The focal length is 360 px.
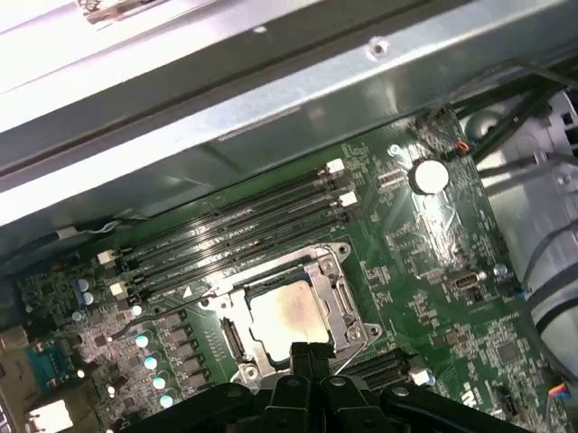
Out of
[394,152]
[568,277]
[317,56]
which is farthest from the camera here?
[394,152]

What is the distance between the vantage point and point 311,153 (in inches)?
8.60

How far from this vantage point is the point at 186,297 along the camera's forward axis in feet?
0.77

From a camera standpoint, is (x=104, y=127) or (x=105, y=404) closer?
(x=104, y=127)

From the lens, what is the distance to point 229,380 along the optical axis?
0.23m

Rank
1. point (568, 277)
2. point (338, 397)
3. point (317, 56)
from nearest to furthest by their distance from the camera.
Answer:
1. point (317, 56)
2. point (338, 397)
3. point (568, 277)

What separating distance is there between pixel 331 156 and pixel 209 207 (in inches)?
3.31

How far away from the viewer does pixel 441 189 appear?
0.728ft

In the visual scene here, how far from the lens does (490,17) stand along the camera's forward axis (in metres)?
0.08

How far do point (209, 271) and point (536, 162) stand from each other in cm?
22.9

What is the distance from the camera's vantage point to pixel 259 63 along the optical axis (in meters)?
0.08

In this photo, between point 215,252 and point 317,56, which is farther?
point 215,252

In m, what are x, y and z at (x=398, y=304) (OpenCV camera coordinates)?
(0.071, 0.053, 0.230)

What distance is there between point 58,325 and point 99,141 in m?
0.21

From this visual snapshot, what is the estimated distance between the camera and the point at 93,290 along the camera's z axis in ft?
0.77

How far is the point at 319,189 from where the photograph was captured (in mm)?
224

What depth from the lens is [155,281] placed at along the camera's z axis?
23.2cm

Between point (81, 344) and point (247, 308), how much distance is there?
0.12 metres

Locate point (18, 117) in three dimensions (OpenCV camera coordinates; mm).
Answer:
(-188, -73, 247)

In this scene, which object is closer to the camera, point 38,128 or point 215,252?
point 38,128

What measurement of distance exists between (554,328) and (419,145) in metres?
0.16

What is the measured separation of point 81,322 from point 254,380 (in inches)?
4.76

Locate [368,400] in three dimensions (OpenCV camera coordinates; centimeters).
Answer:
(2.4, 5.3, 10.6)
